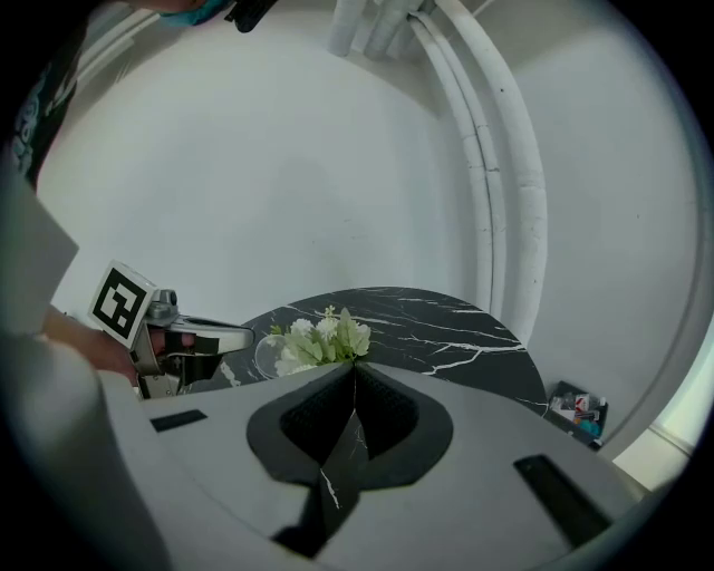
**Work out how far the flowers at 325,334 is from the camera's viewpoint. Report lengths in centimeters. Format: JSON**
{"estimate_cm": 28.0}

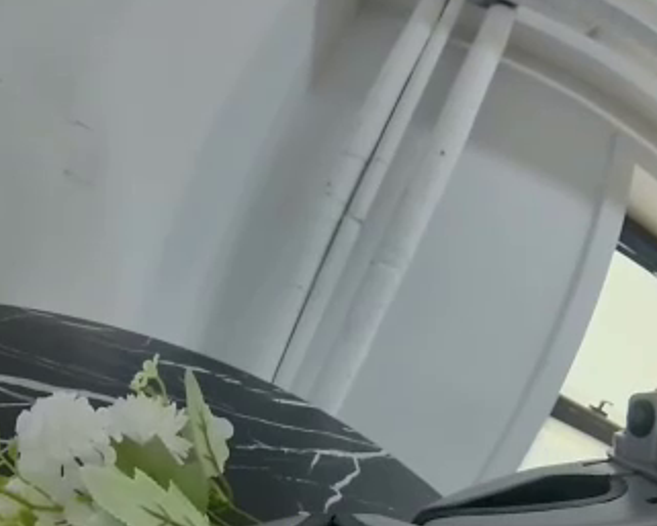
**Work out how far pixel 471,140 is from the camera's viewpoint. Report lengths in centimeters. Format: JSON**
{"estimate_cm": 94.8}

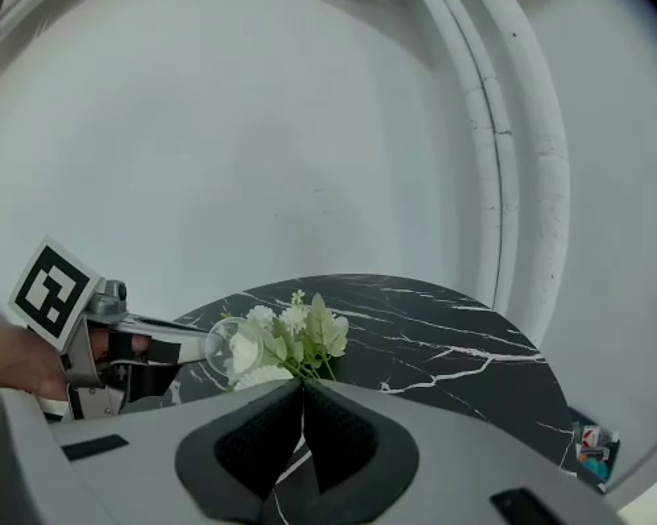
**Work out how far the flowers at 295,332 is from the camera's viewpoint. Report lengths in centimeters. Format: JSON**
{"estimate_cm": 24.2}

